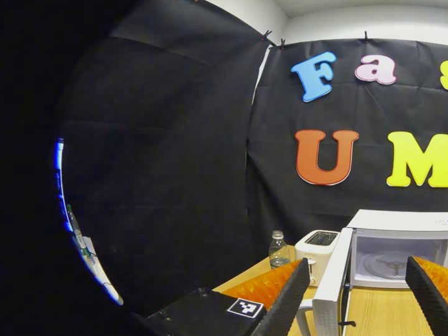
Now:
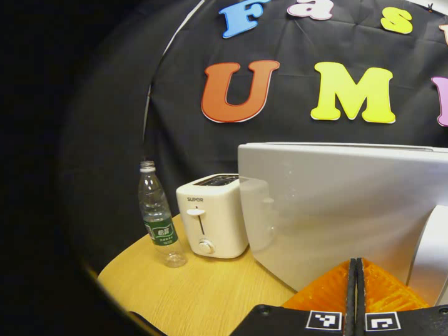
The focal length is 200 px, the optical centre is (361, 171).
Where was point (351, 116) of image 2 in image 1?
[419, 182]
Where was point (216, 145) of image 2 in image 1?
[310, 200]
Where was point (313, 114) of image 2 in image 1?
[388, 182]
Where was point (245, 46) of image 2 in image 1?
[325, 113]
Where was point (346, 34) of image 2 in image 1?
[412, 98]
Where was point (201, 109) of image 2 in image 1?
[297, 171]
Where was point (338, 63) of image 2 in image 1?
[407, 132]
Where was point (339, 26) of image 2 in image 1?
[404, 90]
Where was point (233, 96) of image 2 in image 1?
[323, 162]
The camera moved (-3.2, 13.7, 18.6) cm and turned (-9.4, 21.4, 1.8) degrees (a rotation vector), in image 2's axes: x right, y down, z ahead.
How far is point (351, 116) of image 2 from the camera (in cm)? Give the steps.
Same point in image 1: (419, 182)
Lens distortion: too large to triangulate
Depth ≈ 73.9 cm
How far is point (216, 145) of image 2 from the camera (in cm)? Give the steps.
Same point in image 1: (310, 200)
Lens distortion: too large to triangulate
Depth ≈ 57.1 cm
